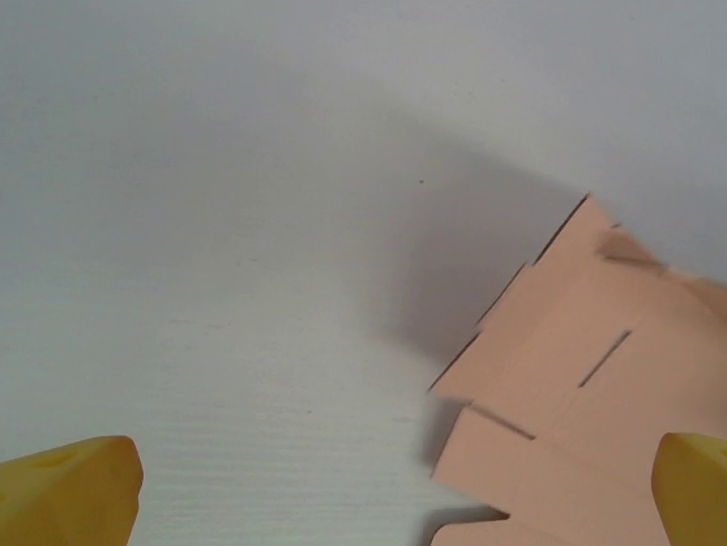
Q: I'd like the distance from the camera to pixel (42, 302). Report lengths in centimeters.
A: 18.0 cm
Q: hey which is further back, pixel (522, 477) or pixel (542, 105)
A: pixel (542, 105)
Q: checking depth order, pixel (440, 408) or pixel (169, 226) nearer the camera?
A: pixel (169, 226)
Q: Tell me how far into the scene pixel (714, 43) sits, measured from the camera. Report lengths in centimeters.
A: 42.2 cm
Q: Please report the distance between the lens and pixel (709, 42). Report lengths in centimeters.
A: 41.7 cm
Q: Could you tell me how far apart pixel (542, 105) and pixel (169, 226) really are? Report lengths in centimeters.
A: 23.2 cm
